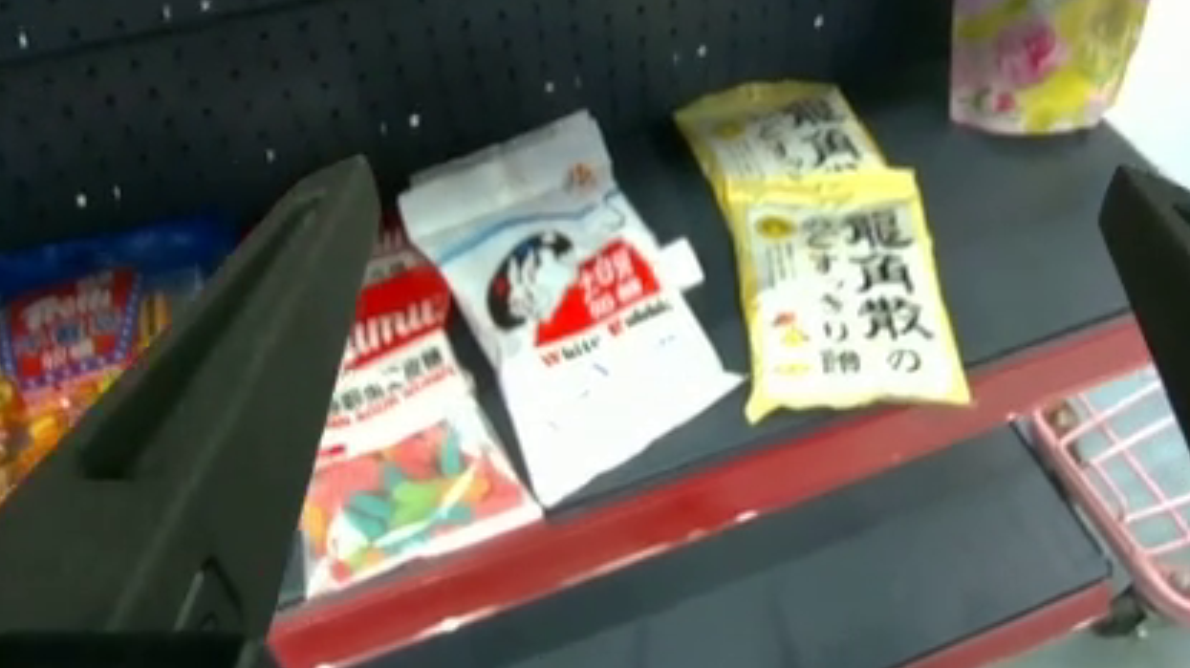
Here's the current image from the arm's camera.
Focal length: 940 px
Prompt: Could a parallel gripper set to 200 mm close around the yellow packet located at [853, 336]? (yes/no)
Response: yes

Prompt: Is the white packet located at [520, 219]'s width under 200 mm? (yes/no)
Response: yes

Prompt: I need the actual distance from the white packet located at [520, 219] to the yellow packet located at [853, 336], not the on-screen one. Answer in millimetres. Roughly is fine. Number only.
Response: 223

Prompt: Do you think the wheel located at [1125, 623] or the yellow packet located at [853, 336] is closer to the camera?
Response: yellow packet

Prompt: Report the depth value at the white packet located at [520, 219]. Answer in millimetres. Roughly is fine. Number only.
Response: 607

